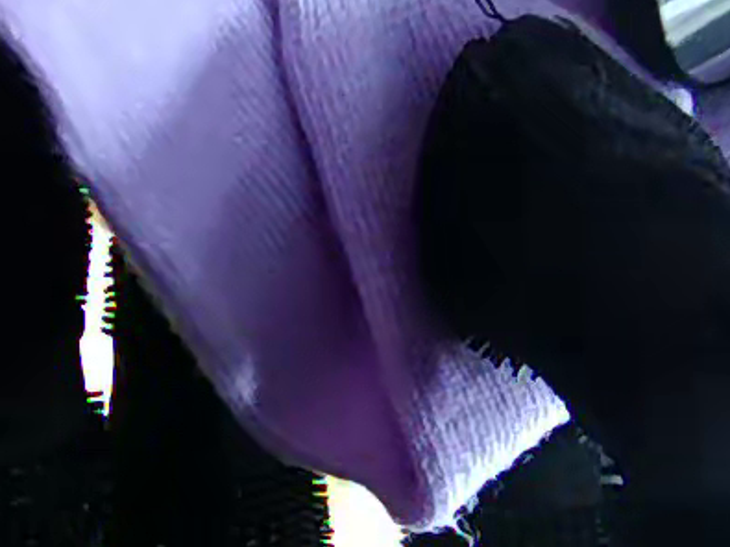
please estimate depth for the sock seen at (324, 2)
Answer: 8.6 cm
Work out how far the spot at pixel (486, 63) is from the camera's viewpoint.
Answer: 8.3 cm
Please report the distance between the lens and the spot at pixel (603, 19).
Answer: 9.9 cm
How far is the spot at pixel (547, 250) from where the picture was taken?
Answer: 7.3 cm
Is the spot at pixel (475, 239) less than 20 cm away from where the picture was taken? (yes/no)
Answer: yes
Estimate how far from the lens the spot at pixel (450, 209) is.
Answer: 8.4 cm
